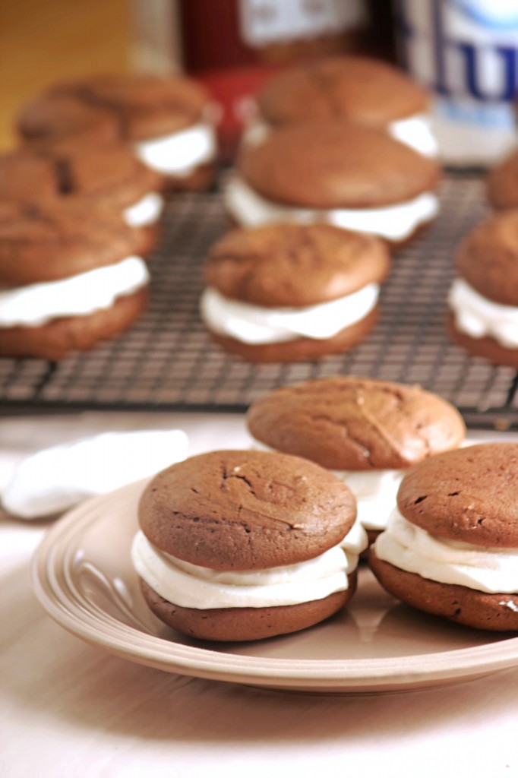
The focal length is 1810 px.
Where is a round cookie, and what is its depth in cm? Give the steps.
Location: (246, 546)
Edge pixels: (134, 548), (362, 539)
Size in pixels = sqrt((362 - 134)^2 + (548 - 539)^2) = 228 px
Actual size: about 7.1 cm
Distance = focal length * actual size / size in pixels = 1810 * 7.1 / 228 = 56.4 cm
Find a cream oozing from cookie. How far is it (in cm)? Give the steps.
Location: (248, 583)
Edge pixels: (146, 580), (355, 566)
Size in pixels = sqrt((355 - 146)^2 + (580 - 566)^2) = 209 px
Actual size: about 6.6 cm
Distance = focal length * actual size / size in pixels = 1810 * 6.6 / 209 = 57.2 cm
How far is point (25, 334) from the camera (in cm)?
87.9
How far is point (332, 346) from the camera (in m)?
0.869
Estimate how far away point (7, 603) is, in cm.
63.7
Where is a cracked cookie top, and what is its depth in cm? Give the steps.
Location: (355, 422)
Edge pixels: (247, 418), (464, 428)
Size in pixels = sqrt((464 - 247)^2 + (428 - 418)^2) = 217 px
Actual size: about 7.5 cm
Distance = focal length * actual size / size in pixels = 1810 * 7.5 / 217 = 62.6 cm
